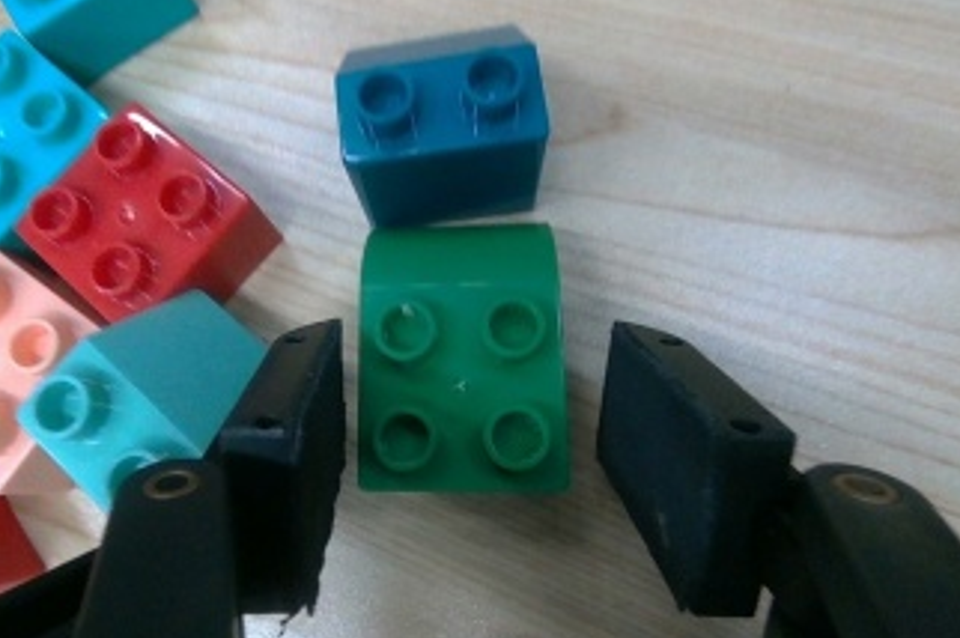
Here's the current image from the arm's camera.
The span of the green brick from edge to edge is 26 mm.
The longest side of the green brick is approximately 38 mm.
